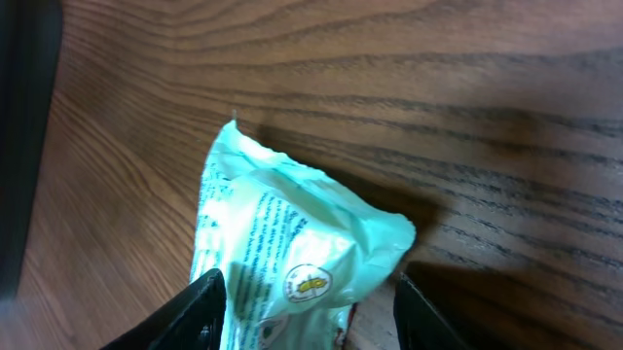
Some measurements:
The gripper is lined up with the teal packet once it moves 0.001 meters left and 0.018 meters up.
